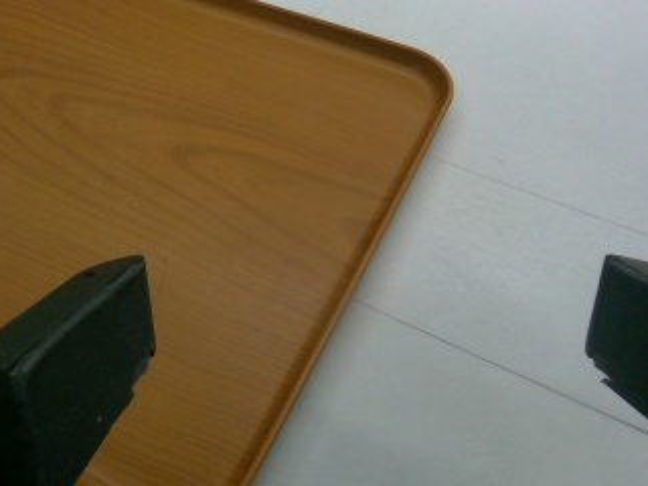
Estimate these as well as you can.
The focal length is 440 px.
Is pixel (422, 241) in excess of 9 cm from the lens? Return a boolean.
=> true
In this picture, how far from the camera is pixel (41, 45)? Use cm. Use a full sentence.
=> Relative to the camera, pixel (41, 45) sits at a depth of 28.3 cm.
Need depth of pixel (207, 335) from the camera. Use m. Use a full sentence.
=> The depth of pixel (207, 335) is 0.187 m.
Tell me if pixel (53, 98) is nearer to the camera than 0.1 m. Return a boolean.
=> false
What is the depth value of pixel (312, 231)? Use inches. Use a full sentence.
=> The range from the camera to pixel (312, 231) is 8.3 in.
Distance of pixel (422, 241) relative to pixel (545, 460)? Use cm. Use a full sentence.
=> The distance of pixel (545, 460) from pixel (422, 241) is about 10.2 cm.
